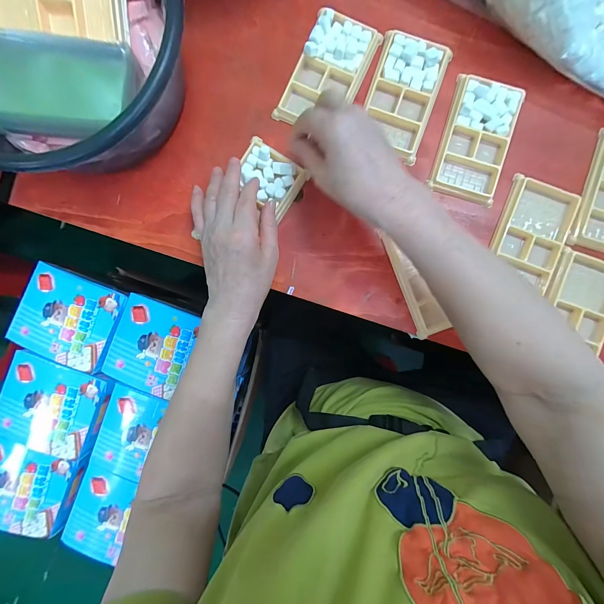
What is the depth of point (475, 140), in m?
0.33
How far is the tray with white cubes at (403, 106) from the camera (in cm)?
33.2
